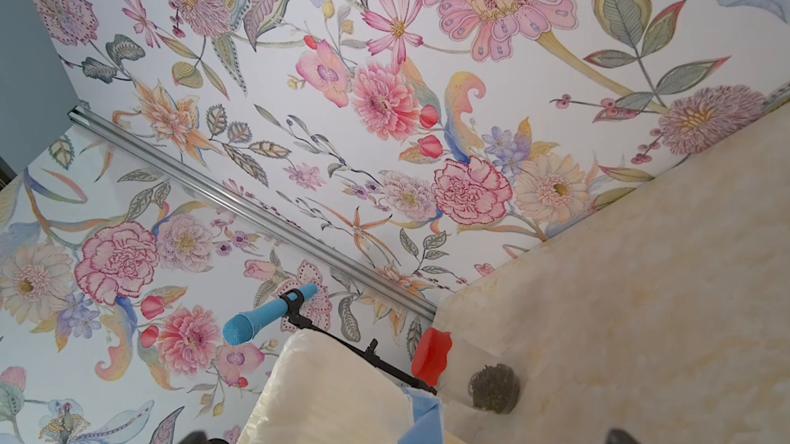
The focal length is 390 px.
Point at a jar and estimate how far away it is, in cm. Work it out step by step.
Location: (467, 375)
Edges: (416, 349), (517, 401)
Apparent span = √((517 - 416)² + (401 - 349)²) = 114 px
Real span ≈ 14.8 cm
Depth = focal length × real span / apparent span = 390 × 14.8 / 114 = 50.6 cm
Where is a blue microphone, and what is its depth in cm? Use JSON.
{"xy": [244, 326], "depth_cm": 67.0}
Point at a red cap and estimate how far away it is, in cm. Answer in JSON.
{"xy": [428, 365], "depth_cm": 52.2}
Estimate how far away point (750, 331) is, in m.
0.304
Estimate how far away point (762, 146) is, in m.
0.370
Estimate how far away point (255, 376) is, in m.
0.865
